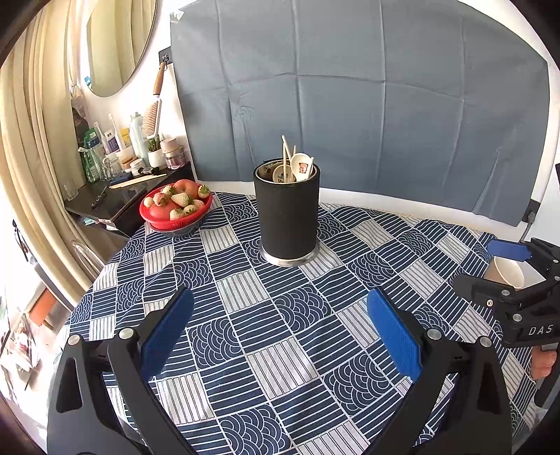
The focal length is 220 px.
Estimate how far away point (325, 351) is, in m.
0.256
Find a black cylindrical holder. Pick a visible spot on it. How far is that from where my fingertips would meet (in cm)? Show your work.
Where the fingertips would meet: at (278, 284), depth ≈ 13.1 cm
Black cylindrical holder: at (288, 207), depth ≈ 31.9 cm
Forward = object depth − fingertip depth = 31.9 − 13.1 = 18.8 cm
Right of the fingertips ≈ 1.4 cm
Down from the fingertips ≈ -6.4 cm
Distance = √(forward² + right² + down²) = √(18.8² + 1.4² + (-6.4)²) = 19.9 cm
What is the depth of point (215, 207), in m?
0.549
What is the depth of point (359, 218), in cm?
47.8
